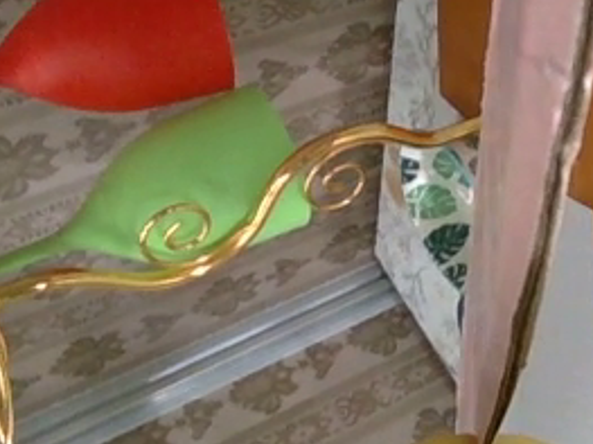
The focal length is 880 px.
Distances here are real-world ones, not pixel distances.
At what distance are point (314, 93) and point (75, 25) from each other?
0.30m

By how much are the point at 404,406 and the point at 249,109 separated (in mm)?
549

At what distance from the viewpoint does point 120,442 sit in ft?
3.06

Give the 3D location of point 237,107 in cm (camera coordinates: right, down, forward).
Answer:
(-3.0, -6.1, 47.3)

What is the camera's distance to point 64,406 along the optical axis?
3.022ft

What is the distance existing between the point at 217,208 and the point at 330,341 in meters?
0.55

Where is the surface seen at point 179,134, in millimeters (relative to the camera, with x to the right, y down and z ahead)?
(-58, -45, 466)

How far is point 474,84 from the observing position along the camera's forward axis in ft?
1.79

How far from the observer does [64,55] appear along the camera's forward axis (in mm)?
452

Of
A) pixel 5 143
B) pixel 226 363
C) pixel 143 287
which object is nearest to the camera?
pixel 143 287

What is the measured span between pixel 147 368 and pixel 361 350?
0.22 m

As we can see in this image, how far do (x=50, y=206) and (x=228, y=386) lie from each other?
0.34m

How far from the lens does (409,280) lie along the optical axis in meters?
0.88

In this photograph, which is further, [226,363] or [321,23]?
[226,363]

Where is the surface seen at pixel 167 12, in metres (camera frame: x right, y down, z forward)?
(-0.063, -0.105, 0.451)

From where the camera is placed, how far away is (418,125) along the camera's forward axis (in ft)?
2.31

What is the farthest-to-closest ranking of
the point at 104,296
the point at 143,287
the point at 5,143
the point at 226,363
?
1. the point at 226,363
2. the point at 104,296
3. the point at 5,143
4. the point at 143,287

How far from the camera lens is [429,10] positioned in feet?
1.99

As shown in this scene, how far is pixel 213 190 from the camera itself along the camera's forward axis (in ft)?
1.49

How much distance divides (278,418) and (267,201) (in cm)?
53.2

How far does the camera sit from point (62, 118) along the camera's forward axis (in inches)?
24.94

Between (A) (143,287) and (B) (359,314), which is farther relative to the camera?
(B) (359,314)

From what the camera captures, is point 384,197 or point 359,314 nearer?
point 384,197
